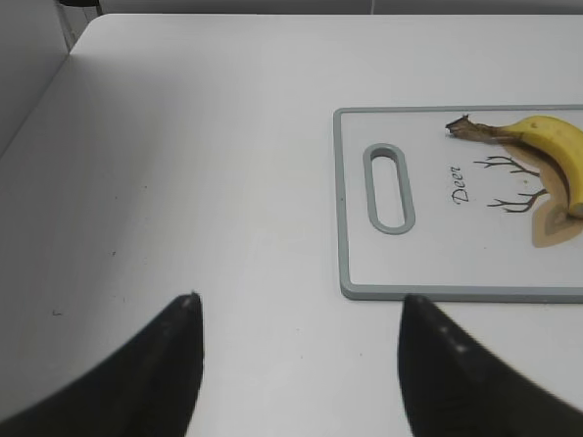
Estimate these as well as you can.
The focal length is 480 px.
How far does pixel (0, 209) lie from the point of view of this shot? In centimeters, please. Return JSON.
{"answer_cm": 44.9}
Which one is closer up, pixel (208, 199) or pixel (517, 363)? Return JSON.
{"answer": "pixel (517, 363)"}
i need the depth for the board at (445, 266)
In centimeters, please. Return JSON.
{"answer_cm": 39.0}
